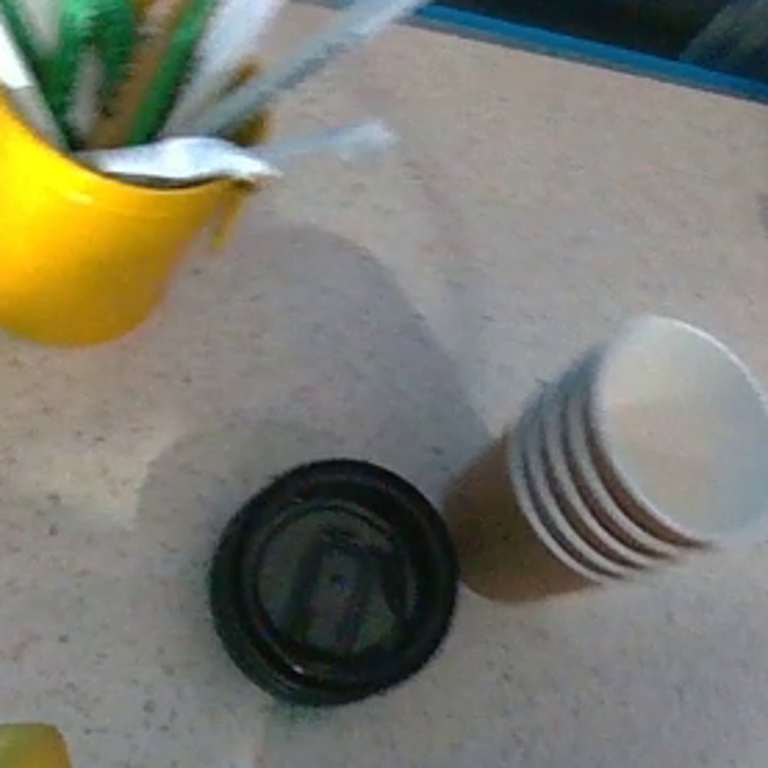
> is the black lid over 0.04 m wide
Yes.
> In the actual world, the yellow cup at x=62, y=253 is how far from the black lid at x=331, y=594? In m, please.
Approx. 0.158 m.
